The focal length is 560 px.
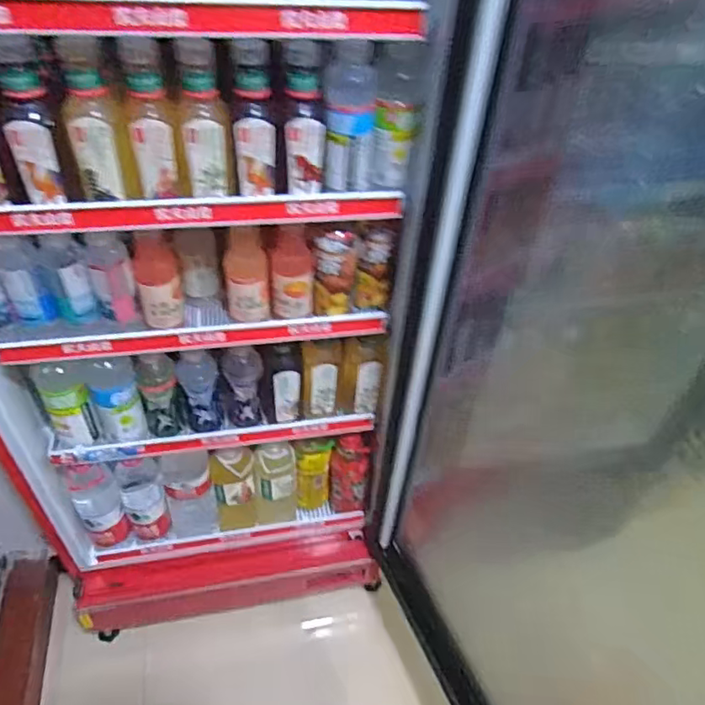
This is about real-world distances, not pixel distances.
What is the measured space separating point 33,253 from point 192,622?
39.84 inches

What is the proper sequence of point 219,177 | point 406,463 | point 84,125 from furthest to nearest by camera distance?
1. point 406,463
2. point 219,177
3. point 84,125

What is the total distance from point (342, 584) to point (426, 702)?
0.338 m

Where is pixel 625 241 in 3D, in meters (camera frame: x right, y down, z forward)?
(0.526, -0.215, 1.088)

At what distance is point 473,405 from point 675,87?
678mm

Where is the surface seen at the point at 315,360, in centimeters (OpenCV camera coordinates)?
(-6.9, 1.5, 103.8)

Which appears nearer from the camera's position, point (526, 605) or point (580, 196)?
point (580, 196)

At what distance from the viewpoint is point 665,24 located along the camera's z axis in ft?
2.674

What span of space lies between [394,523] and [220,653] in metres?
0.555

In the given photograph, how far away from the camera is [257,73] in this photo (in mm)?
678

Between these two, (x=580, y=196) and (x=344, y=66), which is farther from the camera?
(x=580, y=196)

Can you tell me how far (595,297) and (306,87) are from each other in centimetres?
80.2

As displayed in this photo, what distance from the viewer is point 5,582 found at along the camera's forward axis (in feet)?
4.592

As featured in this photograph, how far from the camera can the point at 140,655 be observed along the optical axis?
1.359 m

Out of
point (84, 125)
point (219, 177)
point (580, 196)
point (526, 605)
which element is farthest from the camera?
point (526, 605)

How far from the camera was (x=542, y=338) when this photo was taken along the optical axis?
1.182 metres

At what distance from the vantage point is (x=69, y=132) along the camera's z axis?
26.36 inches

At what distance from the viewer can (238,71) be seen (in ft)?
2.193

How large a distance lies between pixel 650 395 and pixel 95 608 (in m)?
1.387

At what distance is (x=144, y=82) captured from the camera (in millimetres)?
665

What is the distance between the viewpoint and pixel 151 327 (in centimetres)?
88.5

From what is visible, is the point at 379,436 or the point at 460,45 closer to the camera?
the point at 460,45

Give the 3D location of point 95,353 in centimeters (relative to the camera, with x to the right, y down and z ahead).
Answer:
(-40.2, 0.2, 88.3)
